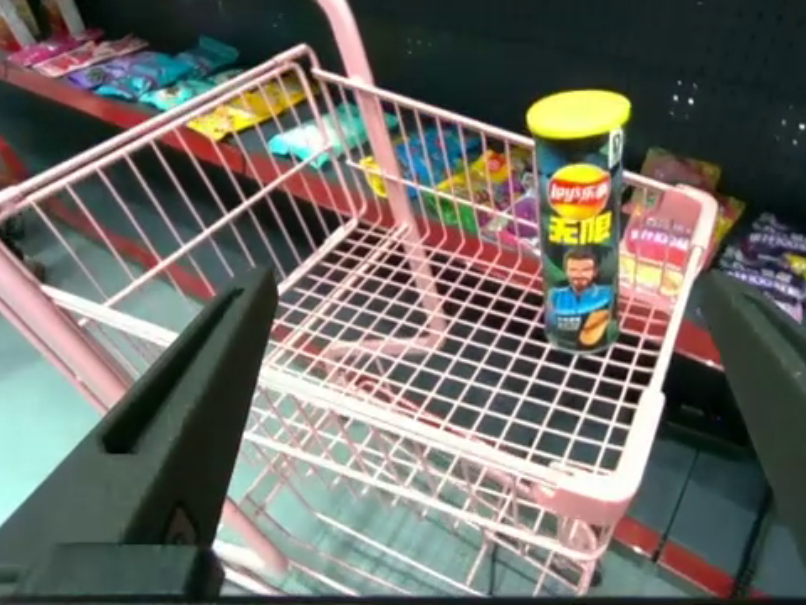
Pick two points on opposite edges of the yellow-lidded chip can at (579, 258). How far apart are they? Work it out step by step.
Real size ~ 21.0 cm
Endpoints: (579, 91), (579, 352)
Size in the image = 352 - 91 = 261 px
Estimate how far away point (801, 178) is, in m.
0.75
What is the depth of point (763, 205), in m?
0.80
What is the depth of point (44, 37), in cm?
141.5
